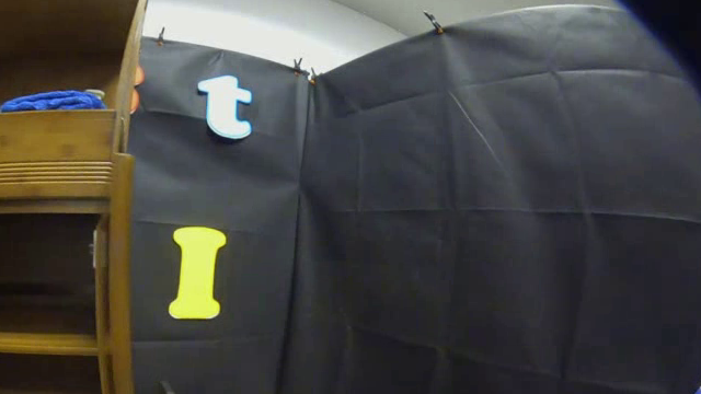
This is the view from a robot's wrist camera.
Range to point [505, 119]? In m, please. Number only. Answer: 0.284
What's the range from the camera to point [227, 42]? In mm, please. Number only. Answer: 438
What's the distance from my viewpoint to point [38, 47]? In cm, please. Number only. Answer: 19.8
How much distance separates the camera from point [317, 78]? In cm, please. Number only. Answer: 49.2
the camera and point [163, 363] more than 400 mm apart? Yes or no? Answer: no
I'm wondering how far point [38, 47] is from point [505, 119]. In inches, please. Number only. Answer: 15.9
